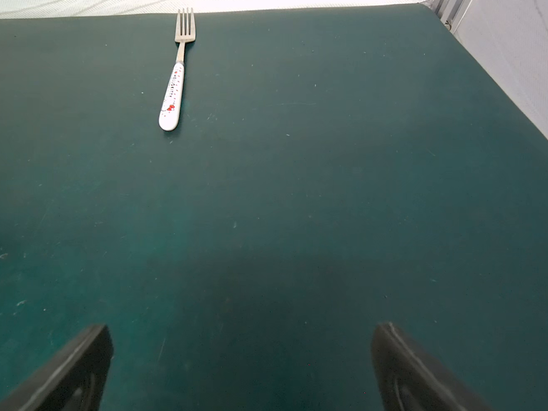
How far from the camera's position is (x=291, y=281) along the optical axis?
0.182 meters

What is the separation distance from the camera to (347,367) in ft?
0.532

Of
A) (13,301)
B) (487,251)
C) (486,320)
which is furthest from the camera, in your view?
(487,251)

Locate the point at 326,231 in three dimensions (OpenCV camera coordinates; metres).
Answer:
(0.034, 0.016, 0.204)

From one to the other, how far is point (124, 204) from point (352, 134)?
20.0 centimetres

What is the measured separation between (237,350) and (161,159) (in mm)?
145

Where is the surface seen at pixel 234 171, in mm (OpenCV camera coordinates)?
(-33, -26, 221)

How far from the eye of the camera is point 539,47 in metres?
0.302

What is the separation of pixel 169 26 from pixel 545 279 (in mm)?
423

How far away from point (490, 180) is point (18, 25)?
55.6 cm

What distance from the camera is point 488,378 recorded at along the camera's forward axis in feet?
0.563

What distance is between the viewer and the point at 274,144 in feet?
0.797

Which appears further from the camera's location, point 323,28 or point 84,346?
point 323,28

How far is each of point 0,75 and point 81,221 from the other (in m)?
0.230

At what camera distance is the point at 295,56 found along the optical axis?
323mm

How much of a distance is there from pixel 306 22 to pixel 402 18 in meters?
0.129

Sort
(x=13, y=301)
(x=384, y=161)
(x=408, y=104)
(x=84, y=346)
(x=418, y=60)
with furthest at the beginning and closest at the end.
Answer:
(x=418, y=60)
(x=408, y=104)
(x=384, y=161)
(x=13, y=301)
(x=84, y=346)

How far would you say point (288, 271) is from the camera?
7.27 inches

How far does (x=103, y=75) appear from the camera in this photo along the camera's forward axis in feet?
0.888

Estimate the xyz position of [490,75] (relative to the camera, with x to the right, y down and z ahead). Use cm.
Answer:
(23.2, -13.5, 34.1)

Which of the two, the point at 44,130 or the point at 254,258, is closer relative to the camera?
the point at 254,258

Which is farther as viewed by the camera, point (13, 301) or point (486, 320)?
point (486, 320)

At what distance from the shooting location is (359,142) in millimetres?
256
